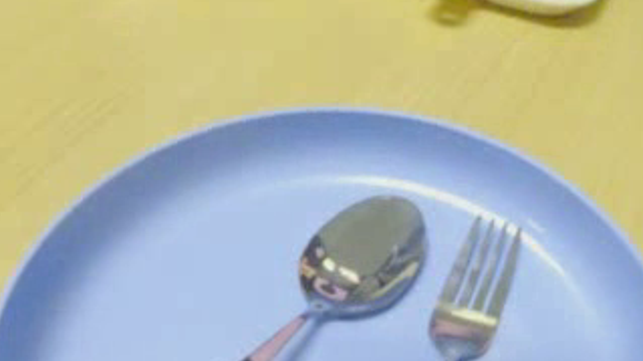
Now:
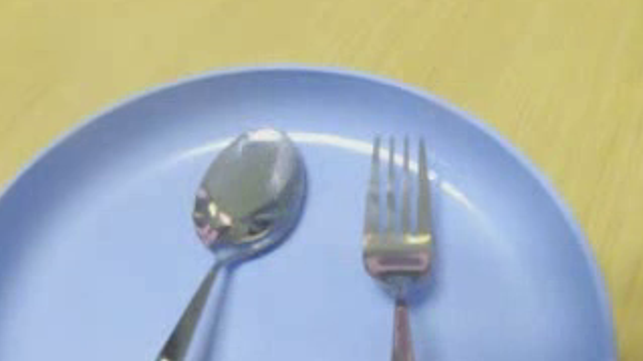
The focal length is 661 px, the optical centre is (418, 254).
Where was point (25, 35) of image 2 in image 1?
[92, 56]
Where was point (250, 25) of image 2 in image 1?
[326, 71]
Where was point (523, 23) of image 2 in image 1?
[588, 92]
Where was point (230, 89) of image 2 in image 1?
[308, 128]
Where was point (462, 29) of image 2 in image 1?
[531, 94]
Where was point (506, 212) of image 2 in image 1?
[583, 264]
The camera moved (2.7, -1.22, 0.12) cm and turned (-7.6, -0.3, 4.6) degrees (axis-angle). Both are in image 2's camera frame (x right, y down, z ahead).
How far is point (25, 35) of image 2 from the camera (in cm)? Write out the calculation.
In image 1: (92, 56)
Lens distortion: too large to triangulate
Depth by eye ≈ 28.4 cm
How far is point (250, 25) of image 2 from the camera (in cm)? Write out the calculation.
In image 1: (326, 71)
Lens distortion: too large to triangulate
Depth by eye ≈ 28.8 cm
